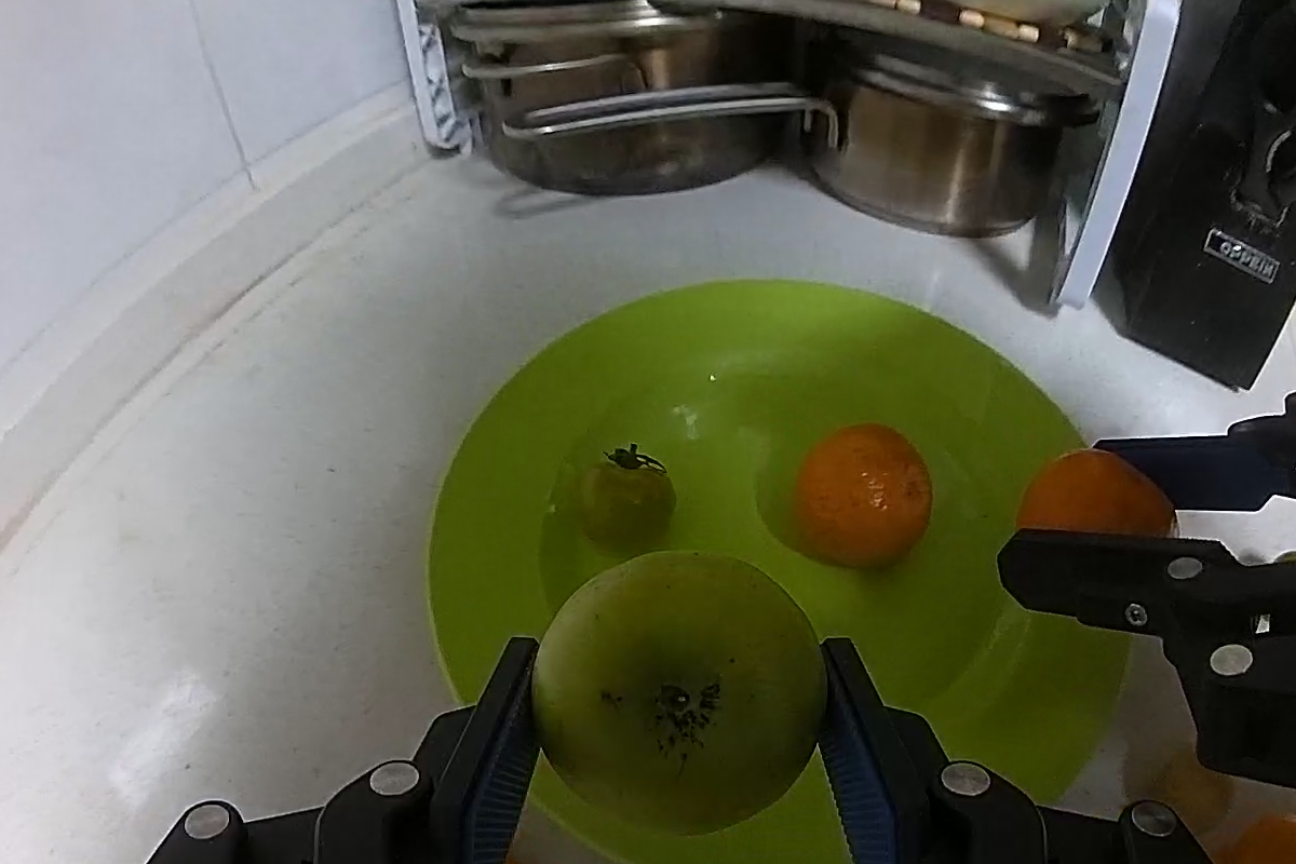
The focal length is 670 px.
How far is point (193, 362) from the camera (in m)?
0.28
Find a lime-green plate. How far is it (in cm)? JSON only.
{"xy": [914, 356], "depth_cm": 23.9}
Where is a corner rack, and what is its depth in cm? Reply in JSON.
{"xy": [795, 11], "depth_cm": 22.5}
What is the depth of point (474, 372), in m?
0.26
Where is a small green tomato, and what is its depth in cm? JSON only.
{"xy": [624, 494], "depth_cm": 18.9}
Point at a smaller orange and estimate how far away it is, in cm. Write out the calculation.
Position in the image: (862, 494)
Opposite edges: (862, 424), (862, 567)
Span in the image = 567 - 424 = 143 px
Real span ≈ 4.0 cm
Distance from the camera = focal length * real span / span in the image = 670 * 4.0 / 143 = 18.7 cm
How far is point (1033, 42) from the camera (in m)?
0.20
